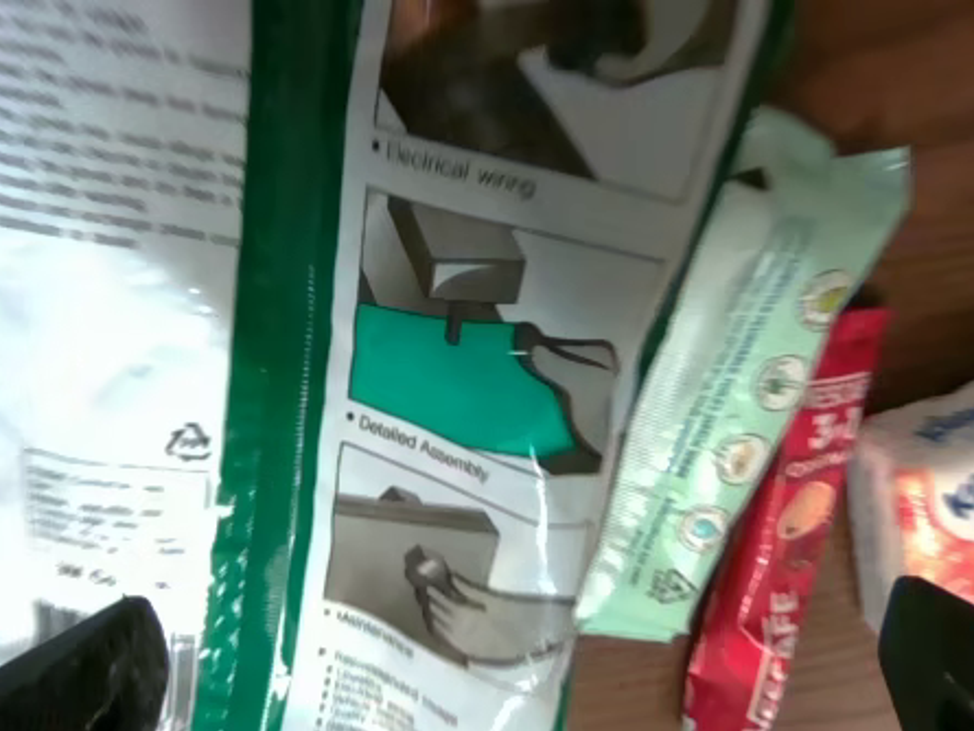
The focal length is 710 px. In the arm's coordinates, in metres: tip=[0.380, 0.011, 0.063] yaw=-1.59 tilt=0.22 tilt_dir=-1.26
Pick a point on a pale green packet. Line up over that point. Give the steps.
Pale green packet: at (799, 233)
Where the gripper would land: (468, 521)
Gap right in the picture ≈ 0.067 m
Gap up in the picture ≈ 0.047 m
Picture right, in the arm's axes = (cos(yaw), sin(yaw)) = (cos(-1.59), sin(-1.59)) = (-0.019, -1.000)
Picture up, in the arm's axes = (-sin(yaw), cos(yaw)) = (1.000, -0.019)
Move = gap right * picture right + gap up * picture up = 0.067 * (-0.019, -1.000) + 0.047 * (1.000, -0.019) = (0.046, -0.068) m
New position = tip + move = (0.380, 0.011) + (0.046, -0.068) = (0.426, -0.057) m
Length of the move = sqrt(0.046^2 + (-0.068)^2) = 0.082 m
Lined up to begin with (within 0.02 m)? 0.082 >= 0.02, so no
